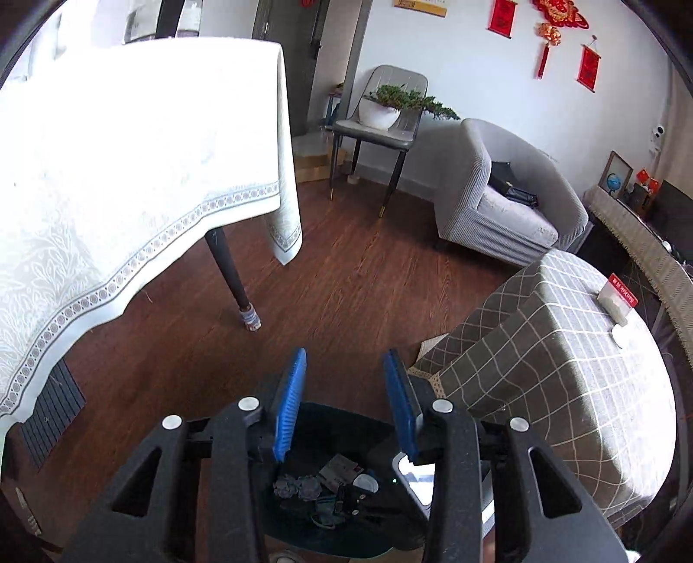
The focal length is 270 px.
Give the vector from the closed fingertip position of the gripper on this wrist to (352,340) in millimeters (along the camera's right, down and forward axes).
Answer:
(25, 127, 670)

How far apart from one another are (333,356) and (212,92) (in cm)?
69.0

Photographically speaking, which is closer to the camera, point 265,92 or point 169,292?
point 265,92

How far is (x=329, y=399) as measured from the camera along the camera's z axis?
0.651 metres

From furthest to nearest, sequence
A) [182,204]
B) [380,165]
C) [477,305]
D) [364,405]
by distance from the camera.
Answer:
[380,165] > [477,305] > [364,405] > [182,204]

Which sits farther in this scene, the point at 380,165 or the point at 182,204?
the point at 380,165

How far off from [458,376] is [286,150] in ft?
1.466

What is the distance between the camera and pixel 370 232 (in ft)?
4.087

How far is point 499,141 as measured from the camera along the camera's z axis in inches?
45.76

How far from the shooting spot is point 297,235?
1.740 feet

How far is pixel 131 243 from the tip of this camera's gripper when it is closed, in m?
0.265

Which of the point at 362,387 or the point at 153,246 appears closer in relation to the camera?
the point at 153,246

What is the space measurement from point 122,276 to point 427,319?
88.7cm

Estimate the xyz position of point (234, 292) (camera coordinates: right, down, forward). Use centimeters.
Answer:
(-27.7, 1.3, 63.5)

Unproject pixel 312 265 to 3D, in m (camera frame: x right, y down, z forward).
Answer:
(-0.121, -0.083, 1.011)

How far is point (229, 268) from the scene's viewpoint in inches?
22.66

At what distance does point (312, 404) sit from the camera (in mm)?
364

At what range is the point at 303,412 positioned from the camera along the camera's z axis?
38.5 centimetres

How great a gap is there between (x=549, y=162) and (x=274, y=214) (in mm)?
1522

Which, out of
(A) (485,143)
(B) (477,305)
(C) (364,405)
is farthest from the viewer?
(A) (485,143)

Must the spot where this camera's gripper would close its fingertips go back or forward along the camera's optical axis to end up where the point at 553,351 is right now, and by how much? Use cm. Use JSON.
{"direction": "forward", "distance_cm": 8.0}

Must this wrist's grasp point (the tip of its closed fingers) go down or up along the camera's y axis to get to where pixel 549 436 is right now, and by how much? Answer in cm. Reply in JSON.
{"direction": "down", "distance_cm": 11.6}

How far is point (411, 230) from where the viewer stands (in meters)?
1.336

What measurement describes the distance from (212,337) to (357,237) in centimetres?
76.2

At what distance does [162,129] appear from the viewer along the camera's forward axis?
0.652ft

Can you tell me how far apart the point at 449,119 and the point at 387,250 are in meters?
0.932

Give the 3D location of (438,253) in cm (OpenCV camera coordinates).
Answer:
(45.6, -16.4, 123.2)
